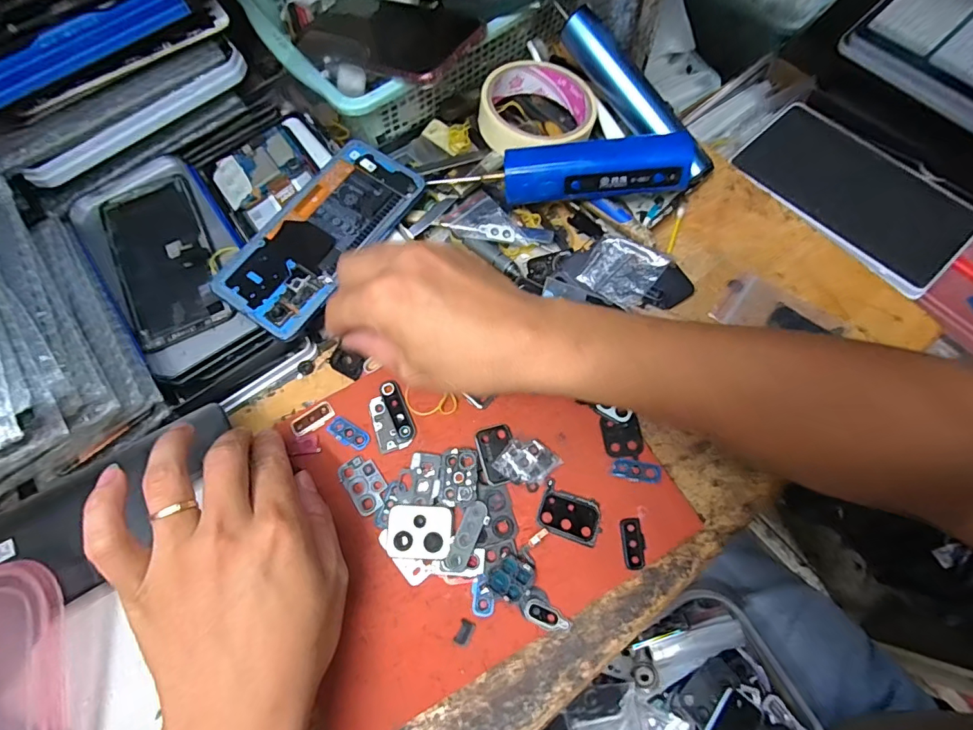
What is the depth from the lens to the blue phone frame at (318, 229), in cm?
33.6
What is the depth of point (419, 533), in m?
0.296
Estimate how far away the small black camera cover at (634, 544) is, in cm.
29.2
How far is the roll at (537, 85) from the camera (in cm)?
37.6
